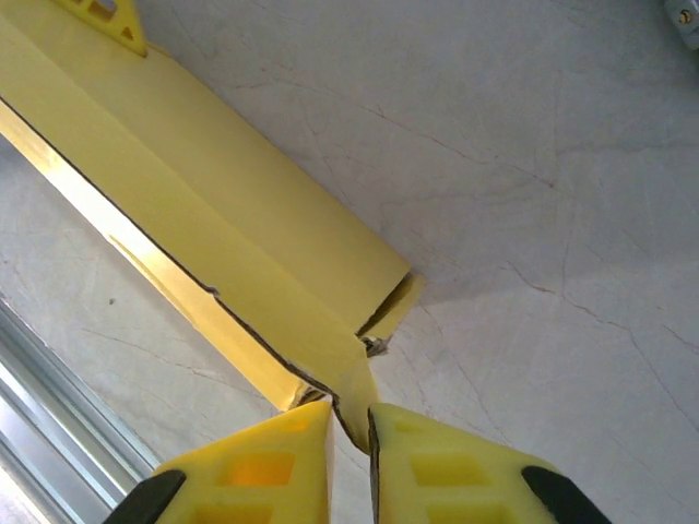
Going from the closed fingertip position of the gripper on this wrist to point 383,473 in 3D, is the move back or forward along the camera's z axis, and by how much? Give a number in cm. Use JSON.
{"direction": "back", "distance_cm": 2.9}

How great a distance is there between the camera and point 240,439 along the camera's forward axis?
7.4 cm

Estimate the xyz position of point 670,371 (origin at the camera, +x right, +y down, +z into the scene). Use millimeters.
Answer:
(162, 54, 211)

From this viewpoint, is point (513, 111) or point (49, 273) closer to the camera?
point (513, 111)

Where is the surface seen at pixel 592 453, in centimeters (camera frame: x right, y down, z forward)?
(12.9, 9.9, 22.0)

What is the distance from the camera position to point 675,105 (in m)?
0.206

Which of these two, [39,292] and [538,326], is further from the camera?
[39,292]

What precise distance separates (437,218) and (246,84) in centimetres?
13.7

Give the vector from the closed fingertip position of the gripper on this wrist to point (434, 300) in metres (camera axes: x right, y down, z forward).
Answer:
(0.047, -0.015, 0.141)

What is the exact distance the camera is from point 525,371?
0.741ft

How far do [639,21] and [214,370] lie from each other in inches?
11.63

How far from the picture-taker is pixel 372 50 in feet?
0.773

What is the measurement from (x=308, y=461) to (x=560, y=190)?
0.666 ft

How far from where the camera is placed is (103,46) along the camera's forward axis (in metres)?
0.184

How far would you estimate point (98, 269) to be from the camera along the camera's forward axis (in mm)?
278

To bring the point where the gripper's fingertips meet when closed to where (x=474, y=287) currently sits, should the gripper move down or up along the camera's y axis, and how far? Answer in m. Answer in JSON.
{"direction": "up", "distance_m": 0.022}

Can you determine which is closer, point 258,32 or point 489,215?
point 489,215

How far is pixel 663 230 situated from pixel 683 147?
0.041 meters

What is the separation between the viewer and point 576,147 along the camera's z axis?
21.6 centimetres

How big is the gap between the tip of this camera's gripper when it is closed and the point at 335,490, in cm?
18.6

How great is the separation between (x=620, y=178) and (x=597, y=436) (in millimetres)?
132

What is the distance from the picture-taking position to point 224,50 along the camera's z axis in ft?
0.832

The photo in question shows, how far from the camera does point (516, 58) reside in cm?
22.0

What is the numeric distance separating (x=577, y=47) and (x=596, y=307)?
13.2 centimetres

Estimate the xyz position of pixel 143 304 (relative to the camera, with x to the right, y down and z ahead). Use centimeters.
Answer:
(-12.8, 2.6, 27.2)

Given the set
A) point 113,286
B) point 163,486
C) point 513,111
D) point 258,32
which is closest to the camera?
point 163,486

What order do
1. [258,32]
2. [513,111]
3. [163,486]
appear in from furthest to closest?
[258,32]
[513,111]
[163,486]
